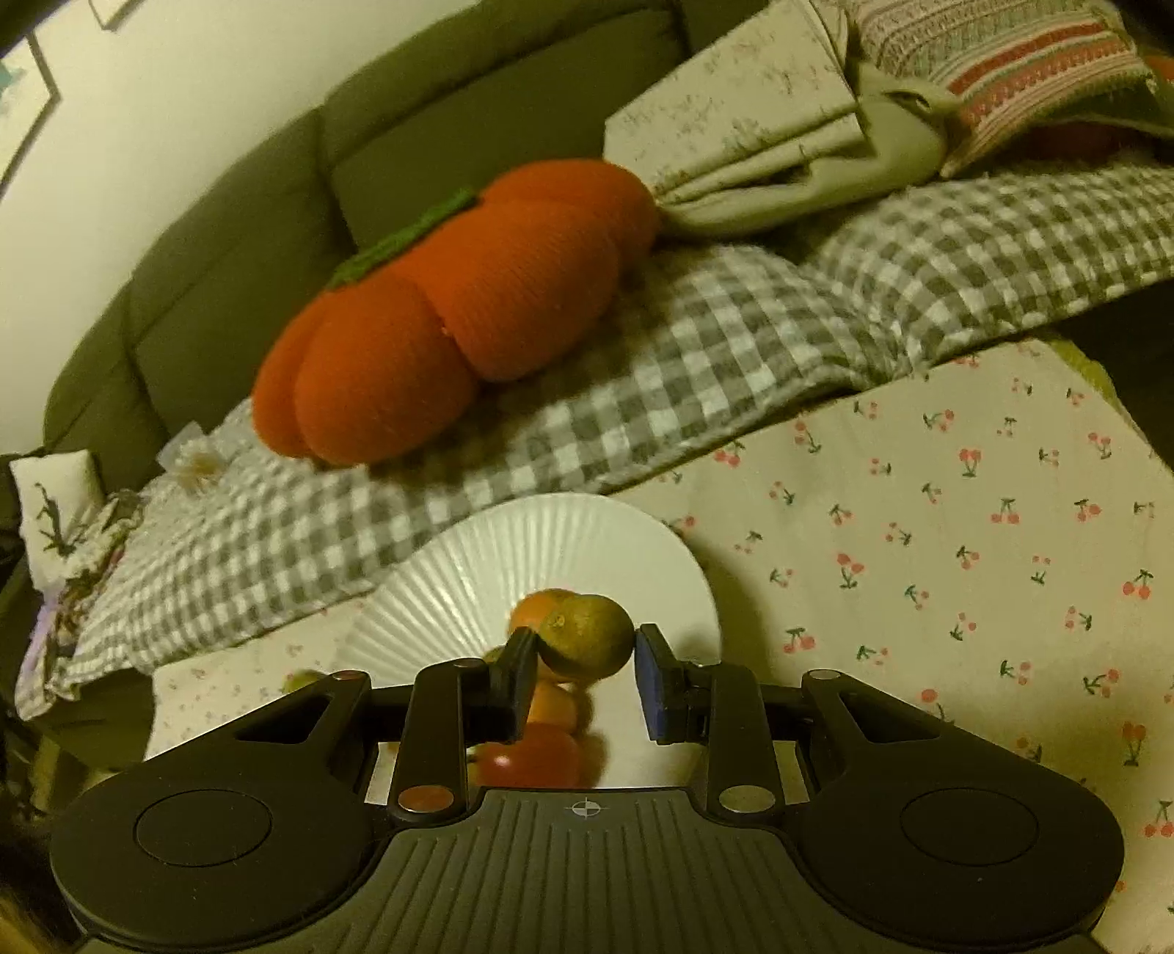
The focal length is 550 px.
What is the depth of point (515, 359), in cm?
31.7
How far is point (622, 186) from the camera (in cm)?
34.4
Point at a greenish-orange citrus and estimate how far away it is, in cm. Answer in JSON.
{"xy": [587, 635], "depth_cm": 13.3}
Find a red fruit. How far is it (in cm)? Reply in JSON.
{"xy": [535, 756], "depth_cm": 18.2}
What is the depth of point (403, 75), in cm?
60.6
